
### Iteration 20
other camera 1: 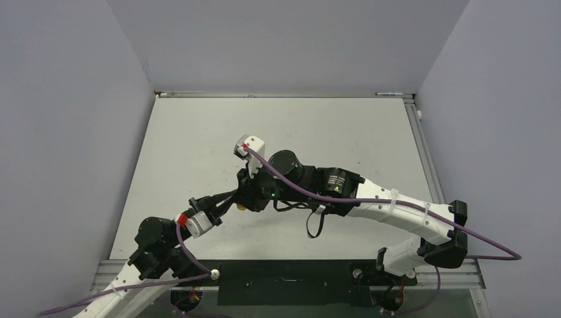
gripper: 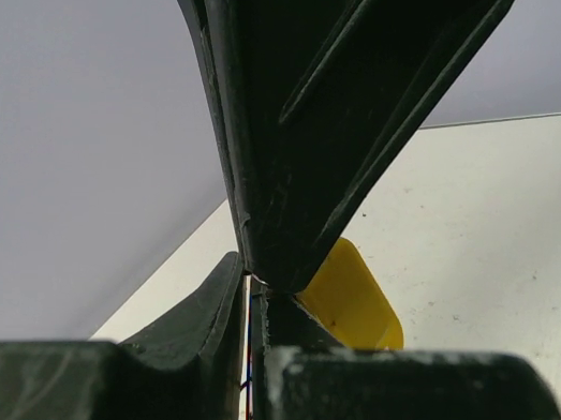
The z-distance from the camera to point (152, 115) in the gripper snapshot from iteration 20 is 33.6 inches.

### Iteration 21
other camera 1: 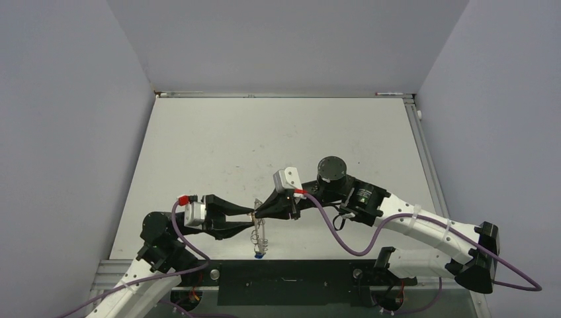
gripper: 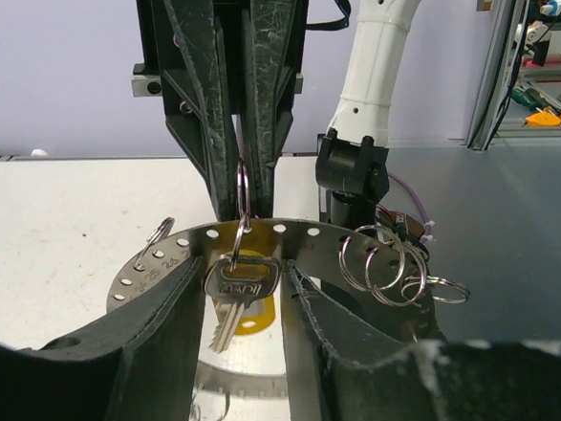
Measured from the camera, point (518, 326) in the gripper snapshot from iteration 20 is 17.4 inches away.
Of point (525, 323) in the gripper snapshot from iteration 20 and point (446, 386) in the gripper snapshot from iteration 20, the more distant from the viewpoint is point (525, 323) in the gripper snapshot from iteration 20.
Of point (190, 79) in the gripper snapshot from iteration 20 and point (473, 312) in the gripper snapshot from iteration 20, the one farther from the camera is point (190, 79) in the gripper snapshot from iteration 20.
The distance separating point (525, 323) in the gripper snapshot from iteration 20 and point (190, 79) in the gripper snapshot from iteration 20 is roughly 28.5 inches.
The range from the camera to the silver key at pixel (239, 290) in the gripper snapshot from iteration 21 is 5.4 inches.
